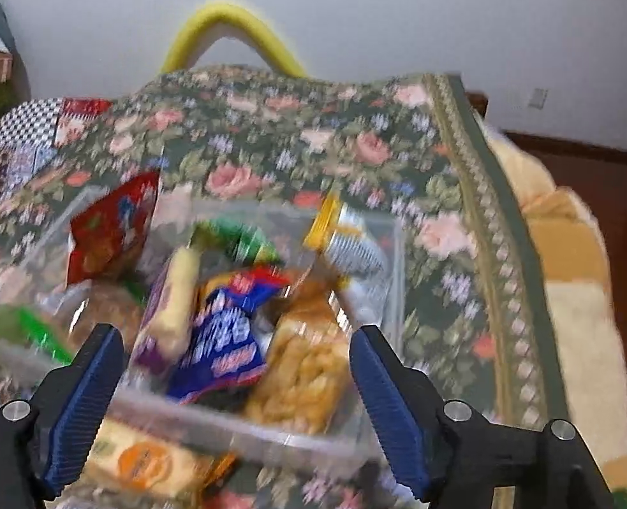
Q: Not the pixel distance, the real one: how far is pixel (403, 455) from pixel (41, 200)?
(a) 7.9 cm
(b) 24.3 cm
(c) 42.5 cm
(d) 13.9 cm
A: c
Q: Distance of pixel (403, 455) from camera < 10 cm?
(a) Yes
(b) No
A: a
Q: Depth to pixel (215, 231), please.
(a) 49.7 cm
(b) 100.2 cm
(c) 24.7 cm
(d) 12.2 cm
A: c
